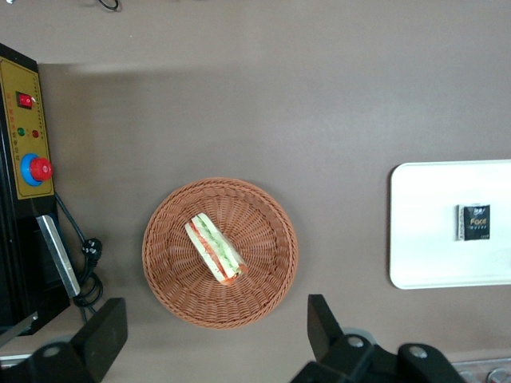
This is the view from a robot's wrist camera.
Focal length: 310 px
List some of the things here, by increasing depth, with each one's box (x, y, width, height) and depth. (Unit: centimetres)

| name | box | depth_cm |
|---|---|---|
| black yellow control box | [0, 44, 69, 289] | 52.1 |
| sandwich | [185, 213, 63, 73] | 53.6 |
| round wicker basket | [143, 178, 156, 151] | 62.3 |
| small black box | [458, 204, 32, 37] | 64.2 |
| white rectangular tray | [390, 160, 121, 129] | 65.1 |

